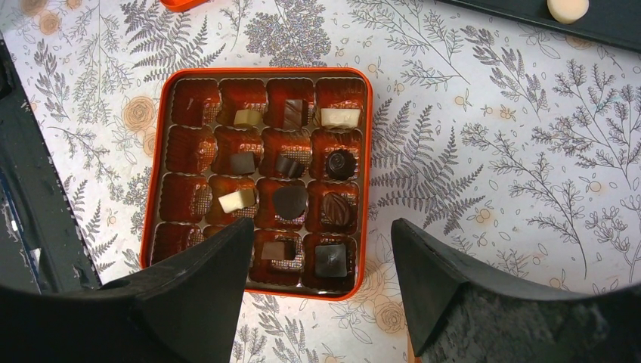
If a pan meant to centre the tray located at 205,94 went the wrong way, which edge of the view would the tray located at 205,94 drift toward, left or right?
Left.

To fill a windowsill from end to end, which would you need a greater number of, the ribbed brown chocolate located at 337,208 or the tray located at 205,94?
The ribbed brown chocolate.

Is the tray located at 205,94 more likely than the ribbed brown chocolate located at 337,208 to fit entirely within the robot hand?
No.

If the picture were gradually cropped from its left side, which of the ribbed brown chocolate located at 337,208 or the cream-white rectangular chocolate located at 239,200 would survive longer?
The ribbed brown chocolate.

Which way would a fan aimed from the cream-white rectangular chocolate located at 239,200 at the ribbed brown chocolate located at 337,208 push the air, left or right as seen by the camera?
Right.

